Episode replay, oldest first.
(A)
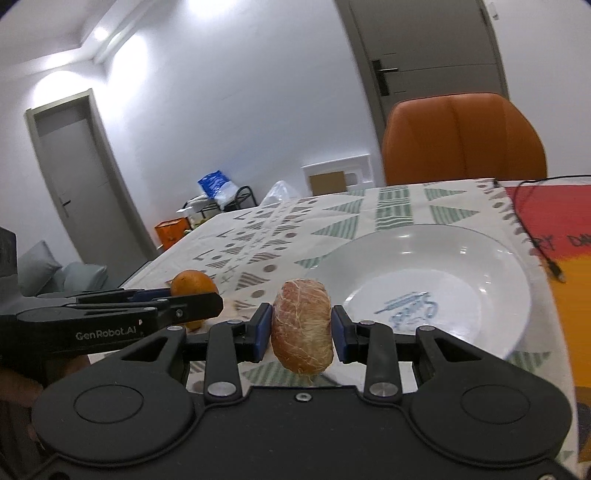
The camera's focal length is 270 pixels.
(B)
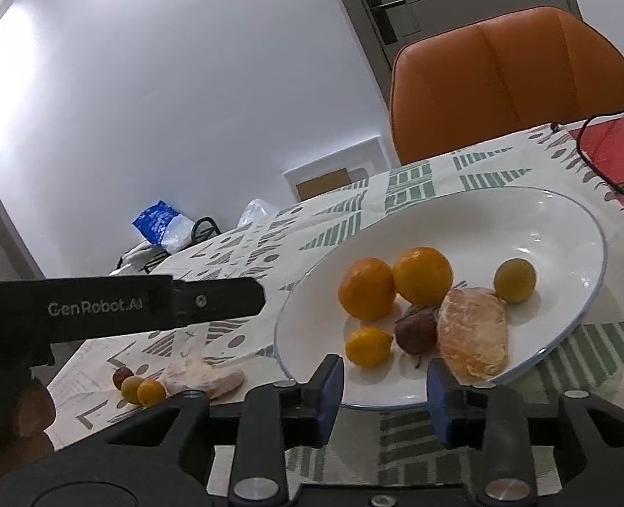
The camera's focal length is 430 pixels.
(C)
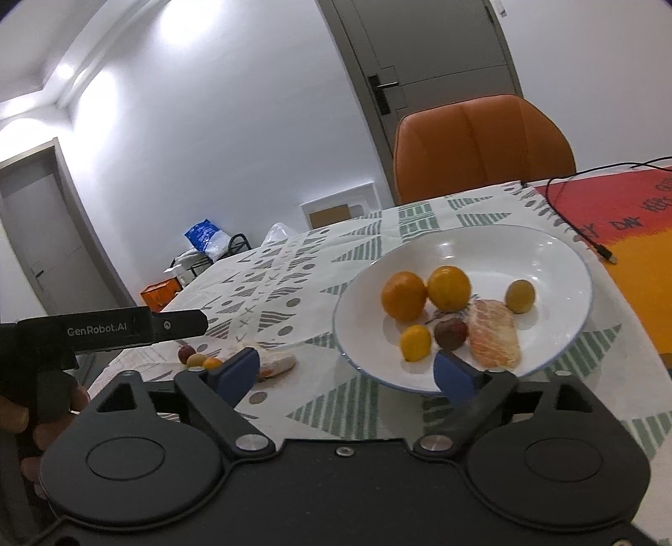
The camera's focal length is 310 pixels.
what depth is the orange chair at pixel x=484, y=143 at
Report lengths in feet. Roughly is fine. ~2 ft
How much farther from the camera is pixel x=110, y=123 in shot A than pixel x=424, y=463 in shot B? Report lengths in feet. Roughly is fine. 6 ft
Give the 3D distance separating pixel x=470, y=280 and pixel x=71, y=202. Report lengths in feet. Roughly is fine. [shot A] ~10 ft
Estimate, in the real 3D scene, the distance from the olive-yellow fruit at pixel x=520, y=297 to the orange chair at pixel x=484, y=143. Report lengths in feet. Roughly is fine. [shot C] ~2 ft
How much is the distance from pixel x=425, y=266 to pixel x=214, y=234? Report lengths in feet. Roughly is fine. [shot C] ~6 ft
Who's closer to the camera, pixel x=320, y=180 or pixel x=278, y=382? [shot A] Pixel x=278, y=382
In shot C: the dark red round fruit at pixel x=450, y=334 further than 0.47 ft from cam Yes
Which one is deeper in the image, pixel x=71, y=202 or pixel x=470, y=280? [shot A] Pixel x=71, y=202
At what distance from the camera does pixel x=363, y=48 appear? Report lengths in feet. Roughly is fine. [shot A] ~4 ft
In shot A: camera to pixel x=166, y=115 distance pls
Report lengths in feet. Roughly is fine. ~7 ft
